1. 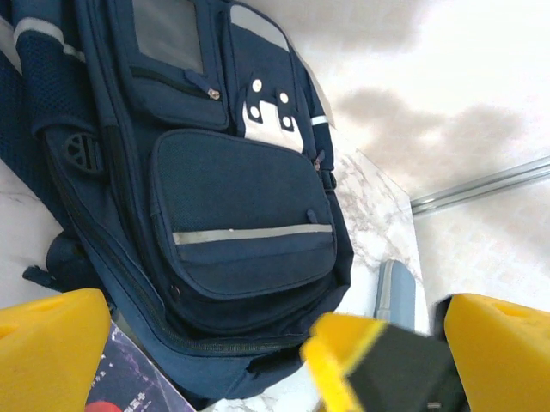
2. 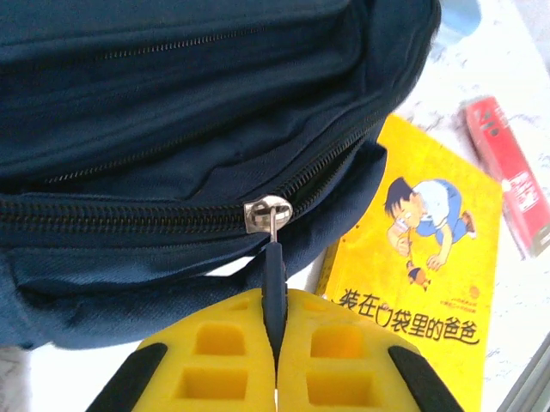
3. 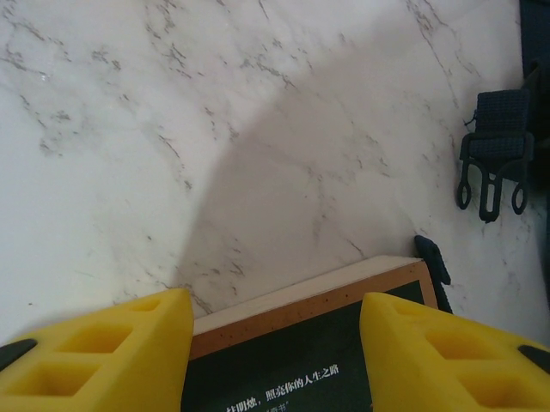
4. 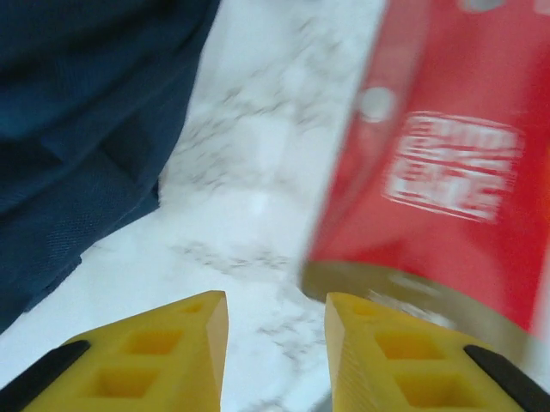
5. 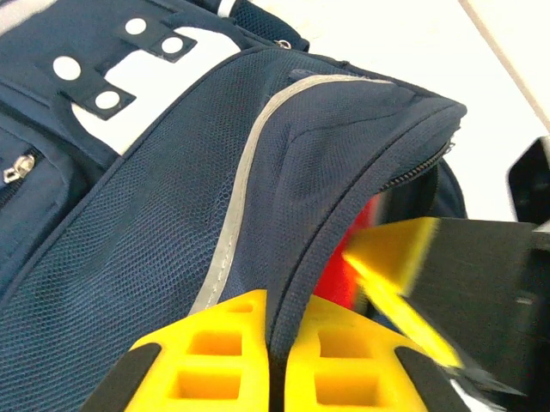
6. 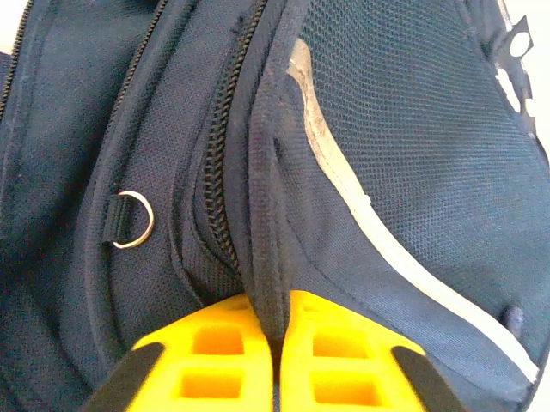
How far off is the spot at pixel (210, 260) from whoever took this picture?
8.2 cm
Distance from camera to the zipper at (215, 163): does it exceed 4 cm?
yes
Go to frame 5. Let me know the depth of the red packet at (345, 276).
15.9 cm
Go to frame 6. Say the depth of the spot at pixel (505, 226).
16.5 cm
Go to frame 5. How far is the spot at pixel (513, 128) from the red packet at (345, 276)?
39.1 cm
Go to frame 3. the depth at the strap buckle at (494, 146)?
14.5 cm
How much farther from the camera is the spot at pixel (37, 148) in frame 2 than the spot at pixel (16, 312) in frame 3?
4.2 cm
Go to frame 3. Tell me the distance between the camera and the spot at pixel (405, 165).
14.4 cm
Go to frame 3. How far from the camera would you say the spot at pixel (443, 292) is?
12.8 cm
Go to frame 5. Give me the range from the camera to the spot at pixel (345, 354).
7.1 cm
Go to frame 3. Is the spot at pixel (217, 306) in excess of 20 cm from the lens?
no
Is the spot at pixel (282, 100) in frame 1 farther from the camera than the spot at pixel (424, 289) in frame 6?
yes
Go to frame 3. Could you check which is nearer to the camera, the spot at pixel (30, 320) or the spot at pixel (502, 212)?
the spot at pixel (30, 320)
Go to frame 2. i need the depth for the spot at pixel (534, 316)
30.9 cm
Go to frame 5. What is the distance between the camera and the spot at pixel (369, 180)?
7.3 cm
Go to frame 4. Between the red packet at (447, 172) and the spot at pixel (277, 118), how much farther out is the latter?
12.7 cm
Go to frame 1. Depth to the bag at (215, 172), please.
31.2 cm
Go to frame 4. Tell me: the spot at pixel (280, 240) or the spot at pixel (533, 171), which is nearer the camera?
the spot at pixel (533, 171)
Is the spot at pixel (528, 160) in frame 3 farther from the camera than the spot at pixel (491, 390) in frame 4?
yes
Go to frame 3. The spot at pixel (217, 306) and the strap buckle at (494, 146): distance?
13.3 cm
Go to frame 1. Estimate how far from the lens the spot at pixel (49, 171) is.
24.4 cm
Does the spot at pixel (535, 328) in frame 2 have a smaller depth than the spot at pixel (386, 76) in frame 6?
no
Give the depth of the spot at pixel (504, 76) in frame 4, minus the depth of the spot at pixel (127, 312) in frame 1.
-10.8 cm
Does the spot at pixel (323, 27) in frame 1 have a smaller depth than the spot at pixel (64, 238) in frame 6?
no
